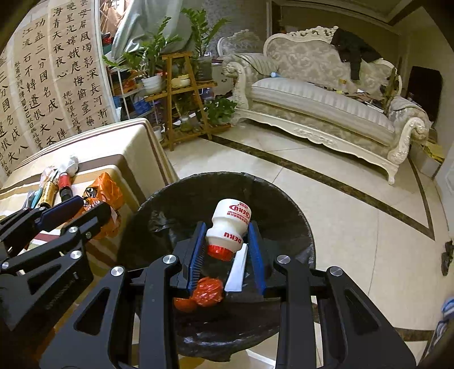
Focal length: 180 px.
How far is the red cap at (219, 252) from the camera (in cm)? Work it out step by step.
Actual size ≈ 1.6 cm
Opposite edges: (207, 249), (232, 256)
Size in pixels = √((232 − 207)² + (256 − 249)²) = 26 px
Distance = focal length × actual size ÷ size in pixels = 180 × 1.6 ÷ 26 = 11.1 cm
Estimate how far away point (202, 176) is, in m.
0.308
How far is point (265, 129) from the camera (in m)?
1.575
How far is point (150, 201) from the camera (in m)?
0.270
